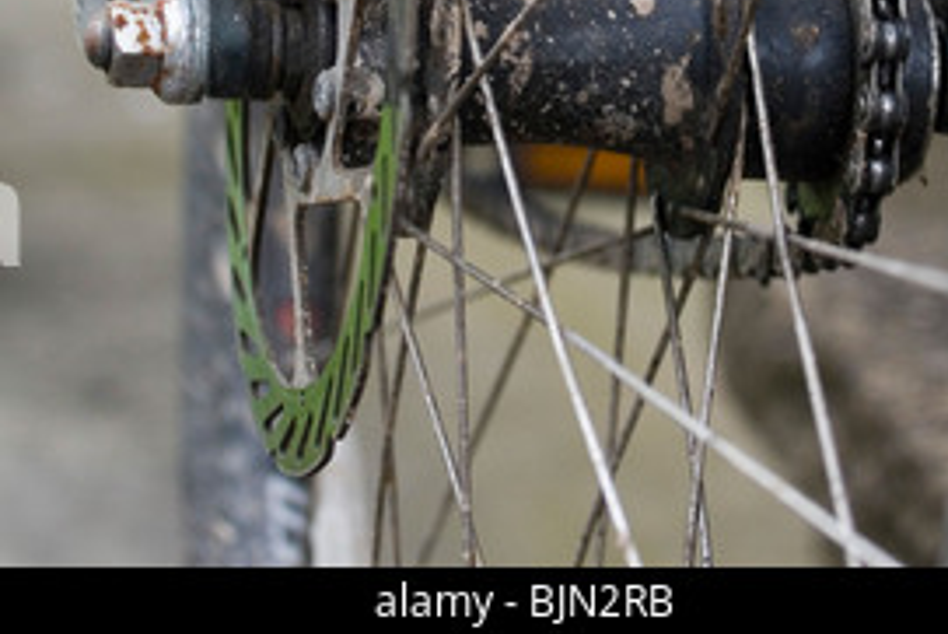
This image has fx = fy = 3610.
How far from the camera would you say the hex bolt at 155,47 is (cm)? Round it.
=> 73 cm
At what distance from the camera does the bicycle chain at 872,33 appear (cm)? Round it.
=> 71 cm
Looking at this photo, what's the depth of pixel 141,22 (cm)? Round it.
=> 74 cm
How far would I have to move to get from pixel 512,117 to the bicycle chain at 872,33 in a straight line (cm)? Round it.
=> 7 cm
